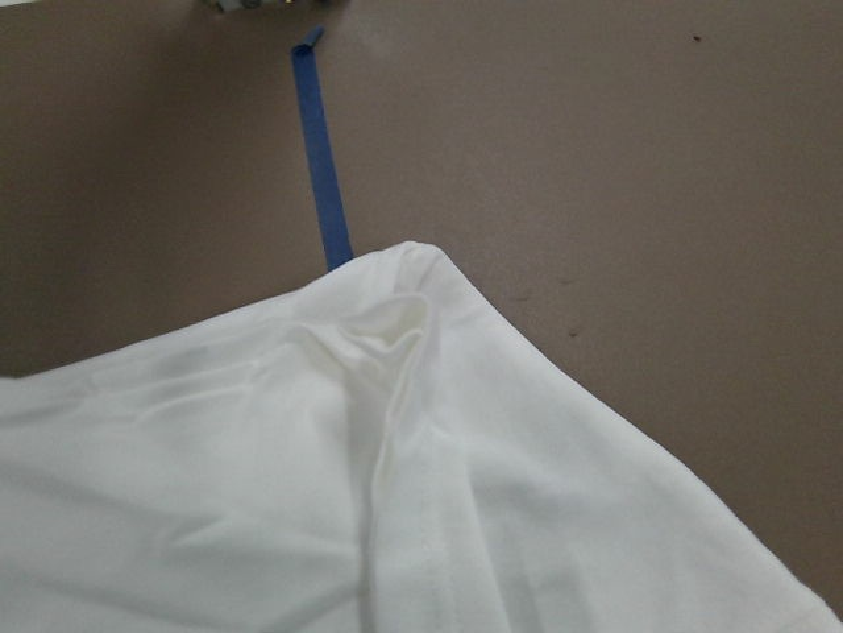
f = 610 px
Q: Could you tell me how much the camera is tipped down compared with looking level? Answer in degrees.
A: about 62 deg
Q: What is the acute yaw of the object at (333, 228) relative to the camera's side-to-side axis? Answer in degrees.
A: about 81 deg
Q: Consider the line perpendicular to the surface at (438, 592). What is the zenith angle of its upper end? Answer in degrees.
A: about 2 deg
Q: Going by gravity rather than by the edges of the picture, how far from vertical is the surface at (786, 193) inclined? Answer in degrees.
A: about 90 deg
